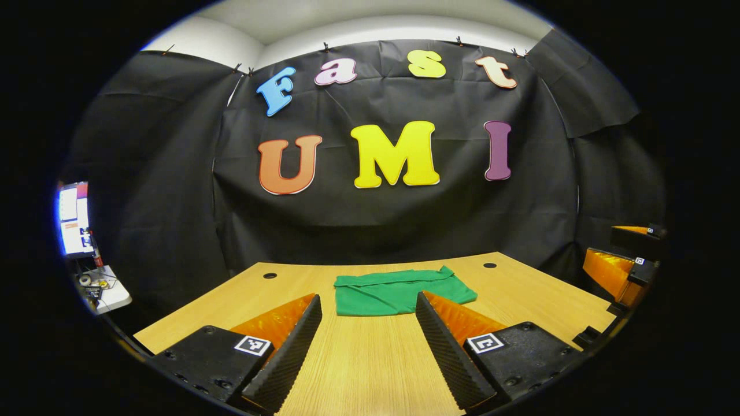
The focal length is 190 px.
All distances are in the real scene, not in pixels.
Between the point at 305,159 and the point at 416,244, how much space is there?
1.971 ft

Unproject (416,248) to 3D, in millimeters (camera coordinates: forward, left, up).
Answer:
(718, -191, -177)

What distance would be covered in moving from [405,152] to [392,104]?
0.802 ft

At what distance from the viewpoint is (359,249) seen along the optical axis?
28.76 inches

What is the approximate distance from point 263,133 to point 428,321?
0.940 meters

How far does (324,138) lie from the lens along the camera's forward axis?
695mm

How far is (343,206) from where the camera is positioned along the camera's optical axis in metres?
0.708

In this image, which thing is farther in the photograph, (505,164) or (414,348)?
(505,164)

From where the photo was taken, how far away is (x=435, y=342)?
0.253 feet

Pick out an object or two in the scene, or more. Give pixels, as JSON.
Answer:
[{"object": "folded green shirt", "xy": [399, 292]}, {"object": "tabletop", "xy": [370, 369]}]

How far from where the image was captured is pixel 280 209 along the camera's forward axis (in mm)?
710

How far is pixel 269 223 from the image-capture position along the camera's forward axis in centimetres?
73.3

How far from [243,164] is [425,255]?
0.938m

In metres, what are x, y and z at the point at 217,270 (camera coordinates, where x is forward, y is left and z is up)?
(0.641, 0.756, -0.341)

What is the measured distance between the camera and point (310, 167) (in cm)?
70.5

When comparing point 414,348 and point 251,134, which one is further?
point 251,134

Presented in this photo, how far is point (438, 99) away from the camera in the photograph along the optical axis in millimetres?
643
